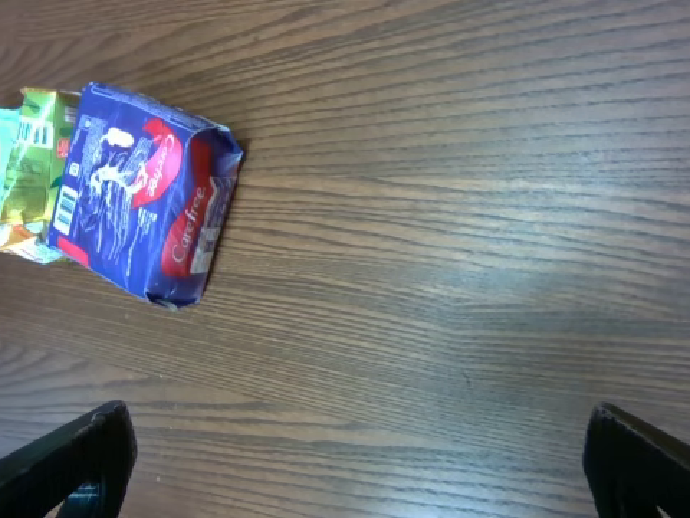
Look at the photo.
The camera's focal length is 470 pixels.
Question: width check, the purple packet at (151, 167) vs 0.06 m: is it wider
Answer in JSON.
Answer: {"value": true}

